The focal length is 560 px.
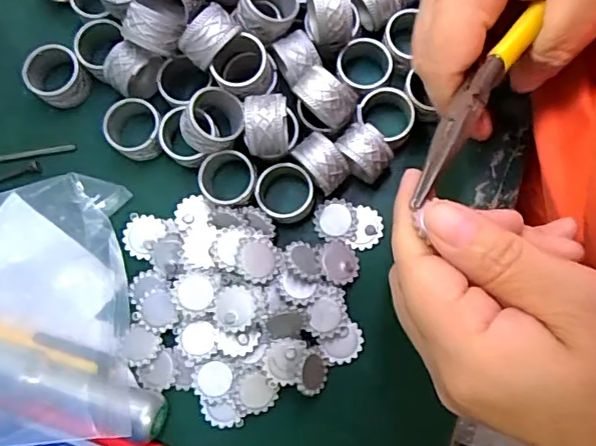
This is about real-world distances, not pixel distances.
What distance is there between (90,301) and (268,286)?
8.9cm

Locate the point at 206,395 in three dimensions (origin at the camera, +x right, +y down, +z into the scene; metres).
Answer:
(-0.042, 0.080, 0.261)

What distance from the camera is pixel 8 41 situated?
0.313 meters

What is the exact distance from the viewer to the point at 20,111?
305 millimetres

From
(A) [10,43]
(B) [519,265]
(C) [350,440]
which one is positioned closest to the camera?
(B) [519,265]

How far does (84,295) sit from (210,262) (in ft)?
0.221

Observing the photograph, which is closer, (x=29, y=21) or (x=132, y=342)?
(x=132, y=342)

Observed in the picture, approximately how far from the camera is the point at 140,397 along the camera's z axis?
25.5 centimetres

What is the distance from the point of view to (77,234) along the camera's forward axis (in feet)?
0.919

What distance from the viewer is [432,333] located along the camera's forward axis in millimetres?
167

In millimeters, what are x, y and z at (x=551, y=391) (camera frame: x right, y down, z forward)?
(69, 46, 147)

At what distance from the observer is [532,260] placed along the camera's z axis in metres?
0.162

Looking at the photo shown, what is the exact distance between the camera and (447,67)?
204 millimetres

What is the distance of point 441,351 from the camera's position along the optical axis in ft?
0.537

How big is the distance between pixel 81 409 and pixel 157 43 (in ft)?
0.554

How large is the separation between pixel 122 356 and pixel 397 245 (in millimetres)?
153

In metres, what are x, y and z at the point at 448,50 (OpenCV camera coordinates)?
(0.055, -0.064, 0.202)

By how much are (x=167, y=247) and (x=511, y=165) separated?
6.87 inches

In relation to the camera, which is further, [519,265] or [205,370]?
[205,370]

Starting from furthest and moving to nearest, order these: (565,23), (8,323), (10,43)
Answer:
(10,43)
(8,323)
(565,23)

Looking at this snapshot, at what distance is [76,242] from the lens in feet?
0.922

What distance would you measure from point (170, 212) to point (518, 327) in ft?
0.592

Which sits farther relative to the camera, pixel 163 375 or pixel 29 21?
pixel 29 21
